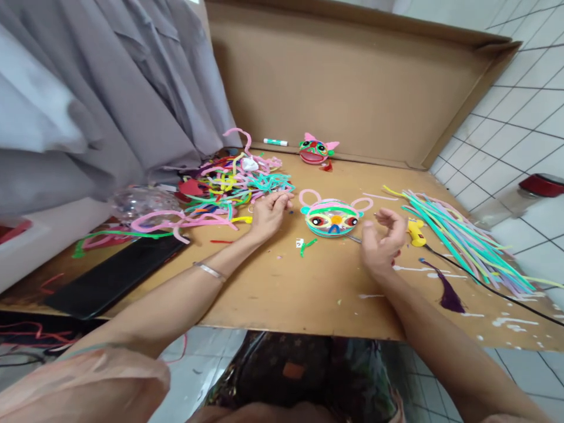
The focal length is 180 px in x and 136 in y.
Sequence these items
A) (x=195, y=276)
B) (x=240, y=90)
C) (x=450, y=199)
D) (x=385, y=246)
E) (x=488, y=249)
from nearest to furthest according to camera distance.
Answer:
(x=385, y=246) < (x=195, y=276) < (x=488, y=249) < (x=450, y=199) < (x=240, y=90)

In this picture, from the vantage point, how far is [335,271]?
0.325 metres

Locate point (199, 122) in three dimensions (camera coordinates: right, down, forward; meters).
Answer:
(-0.188, -0.278, 0.479)

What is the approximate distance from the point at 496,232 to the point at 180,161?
851mm

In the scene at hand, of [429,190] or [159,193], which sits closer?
[159,193]

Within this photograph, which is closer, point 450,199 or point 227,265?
point 227,265

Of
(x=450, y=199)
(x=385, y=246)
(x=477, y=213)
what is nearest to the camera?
(x=385, y=246)

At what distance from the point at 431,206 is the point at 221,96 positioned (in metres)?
0.708

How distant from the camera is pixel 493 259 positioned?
30.8 cm

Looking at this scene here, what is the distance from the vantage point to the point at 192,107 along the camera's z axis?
452 millimetres

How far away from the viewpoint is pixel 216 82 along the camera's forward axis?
1.701 ft

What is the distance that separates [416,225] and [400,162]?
0.502 meters

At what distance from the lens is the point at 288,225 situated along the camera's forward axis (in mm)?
425

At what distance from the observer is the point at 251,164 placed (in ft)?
1.579

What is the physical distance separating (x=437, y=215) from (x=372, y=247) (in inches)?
13.04

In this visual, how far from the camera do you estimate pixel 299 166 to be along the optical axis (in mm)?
675

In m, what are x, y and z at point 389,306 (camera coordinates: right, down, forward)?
(0.173, 0.206, 0.270)

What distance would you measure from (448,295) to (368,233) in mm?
227

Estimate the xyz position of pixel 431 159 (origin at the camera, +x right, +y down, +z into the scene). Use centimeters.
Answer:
(64.9, -30.5, 69.3)

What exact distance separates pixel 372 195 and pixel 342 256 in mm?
303

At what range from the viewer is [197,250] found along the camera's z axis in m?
0.386

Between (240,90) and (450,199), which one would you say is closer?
(450,199)

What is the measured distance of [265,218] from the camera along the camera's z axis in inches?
13.24
